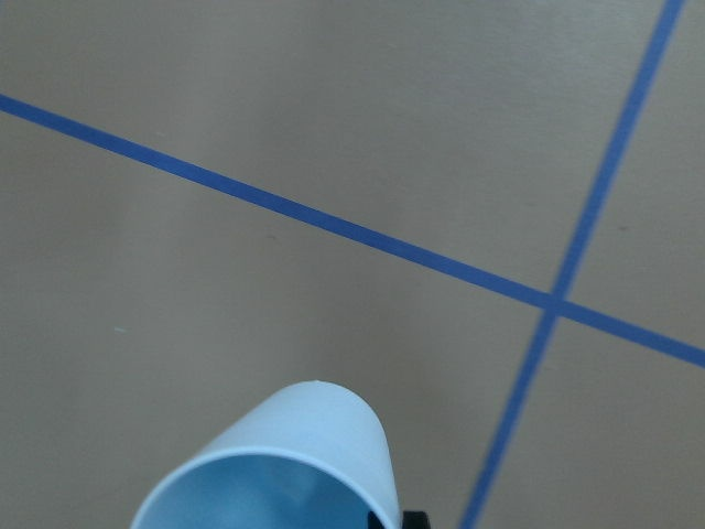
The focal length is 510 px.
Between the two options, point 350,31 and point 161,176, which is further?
point 161,176

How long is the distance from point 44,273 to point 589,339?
13.93 inches

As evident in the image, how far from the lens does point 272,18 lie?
30.8 cm

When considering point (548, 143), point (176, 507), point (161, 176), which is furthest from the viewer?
point (161, 176)

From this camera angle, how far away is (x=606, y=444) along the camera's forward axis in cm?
31.4

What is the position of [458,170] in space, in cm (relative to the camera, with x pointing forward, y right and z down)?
(30.6, 6.4, -5.6)

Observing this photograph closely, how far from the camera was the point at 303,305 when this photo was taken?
1.063 ft

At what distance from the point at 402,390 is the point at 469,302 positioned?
0.07m

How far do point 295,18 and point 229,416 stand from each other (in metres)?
0.26

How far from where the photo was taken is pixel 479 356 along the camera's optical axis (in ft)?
1.04

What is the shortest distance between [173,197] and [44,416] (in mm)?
178

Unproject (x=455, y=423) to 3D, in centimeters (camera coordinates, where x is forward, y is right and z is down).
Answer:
(32.2, 6.5, 10.2)

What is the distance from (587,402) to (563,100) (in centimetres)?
18.3

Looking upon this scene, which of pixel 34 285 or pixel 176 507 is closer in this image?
pixel 176 507

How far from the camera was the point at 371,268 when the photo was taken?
31.8cm

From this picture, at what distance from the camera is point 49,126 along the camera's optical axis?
32.9cm

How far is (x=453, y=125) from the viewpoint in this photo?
30.4 cm

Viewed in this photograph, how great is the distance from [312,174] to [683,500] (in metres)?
0.31

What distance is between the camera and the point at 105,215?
0.33 metres

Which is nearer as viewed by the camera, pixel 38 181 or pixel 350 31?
pixel 350 31

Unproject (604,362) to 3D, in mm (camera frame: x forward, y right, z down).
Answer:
(309, 153, 60)

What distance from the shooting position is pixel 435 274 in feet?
1.03

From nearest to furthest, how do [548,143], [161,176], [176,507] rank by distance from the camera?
[176,507], [548,143], [161,176]
